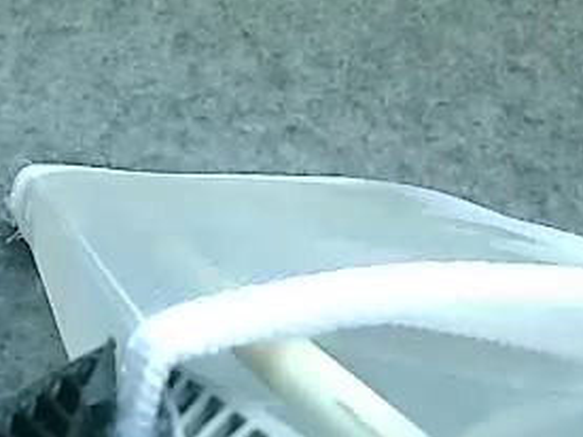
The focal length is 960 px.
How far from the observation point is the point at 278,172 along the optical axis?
329mm

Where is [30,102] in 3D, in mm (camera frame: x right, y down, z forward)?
(-88, -40, 318)

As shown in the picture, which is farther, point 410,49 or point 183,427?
point 410,49

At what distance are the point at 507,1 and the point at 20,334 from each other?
0.214m

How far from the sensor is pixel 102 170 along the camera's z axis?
313mm

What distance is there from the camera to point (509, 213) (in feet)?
1.134

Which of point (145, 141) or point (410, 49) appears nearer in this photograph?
point (145, 141)

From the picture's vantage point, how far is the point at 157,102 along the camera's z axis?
328 mm

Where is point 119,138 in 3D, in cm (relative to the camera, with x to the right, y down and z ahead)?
(-5.8, -2.7, 32.1)

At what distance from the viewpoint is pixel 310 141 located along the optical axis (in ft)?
1.104

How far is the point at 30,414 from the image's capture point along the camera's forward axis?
11.7cm

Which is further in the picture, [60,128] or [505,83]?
[505,83]

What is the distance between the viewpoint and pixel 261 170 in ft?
1.075

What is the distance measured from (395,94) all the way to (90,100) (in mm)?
108

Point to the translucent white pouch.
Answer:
(319,238)

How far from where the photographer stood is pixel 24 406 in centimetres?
11.8

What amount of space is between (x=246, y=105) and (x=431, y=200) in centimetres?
7.1

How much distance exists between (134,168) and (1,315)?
66 millimetres
